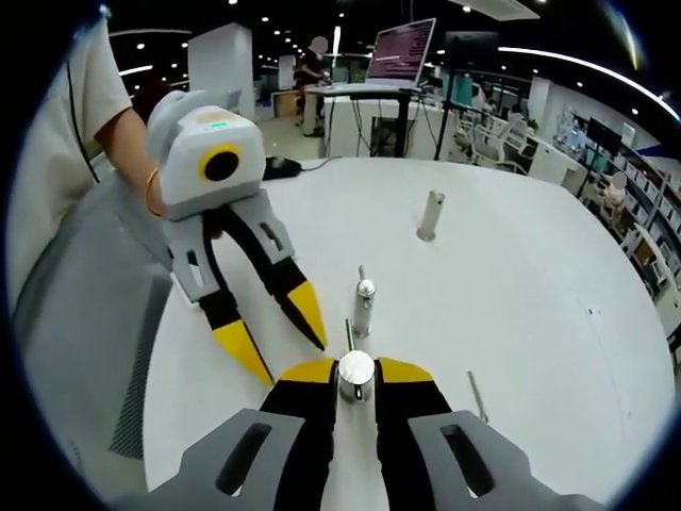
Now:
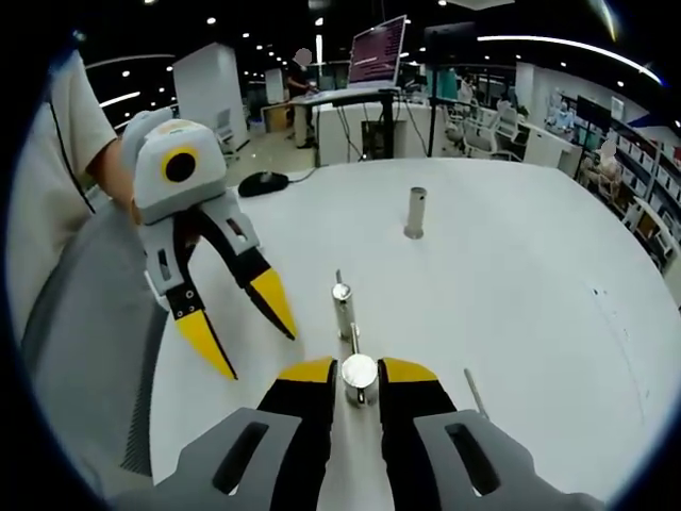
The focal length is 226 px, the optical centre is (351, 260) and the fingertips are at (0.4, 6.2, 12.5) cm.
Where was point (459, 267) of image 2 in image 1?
[468, 274]
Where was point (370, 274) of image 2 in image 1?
[385, 271]
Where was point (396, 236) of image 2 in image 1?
[409, 237]
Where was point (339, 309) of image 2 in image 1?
[363, 305]
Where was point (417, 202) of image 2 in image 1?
[435, 206]
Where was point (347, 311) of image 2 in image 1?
[370, 307]
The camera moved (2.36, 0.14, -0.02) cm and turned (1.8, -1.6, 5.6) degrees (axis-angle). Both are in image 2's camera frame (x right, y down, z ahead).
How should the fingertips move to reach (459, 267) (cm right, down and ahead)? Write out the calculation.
Same point in image 1: (468, 274)
Lens distortion: too large to triangulate
Depth by eye ≈ 24.5 cm
Right of the camera ≈ 12.7 cm
Down from the camera ≈ 0.9 cm
Offset = (right, down, depth) - fingertips = (12.7, 0.9, 24.5) - (0.4, 6.2, 12.5) = (12.3, -5.3, 12.0) cm
Between the fingers? no
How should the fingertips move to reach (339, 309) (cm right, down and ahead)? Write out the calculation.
Same point in image 1: (363, 305)
Lens distortion: small
With the camera's turn undone = (363, 305) rotated by (-1.8, 1.6, -5.6) degrees = (374, 311)
Parallax in x = 374 - 339 = 35 px
Pixels from centre = 374 - 351 = 23 px
Depth = (focal length * move right - pixels from centre * move ahead) / parallax = (226 * 2.36 - 23 * (-0.02)) / 35 = (533.36 - (-0.46)) / 35 = 533.82 / 35 = 15.3 cm
Right of the camera = (x - centre x) * depth / focal length = (339 - 351) * 15.3 / 226 = -0.8 cm
Down from the camera = (y - centre y) * depth / focal length = (309 - 260) * 15.3 / 226 = 3.3 cm
Offset = (right, down, depth) - fingertips = (-0.8, 3.3, 15.3) - (0.4, 6.2, 12.5) = (-1.2, -2.9, 2.8) cm
Between the fingers? no
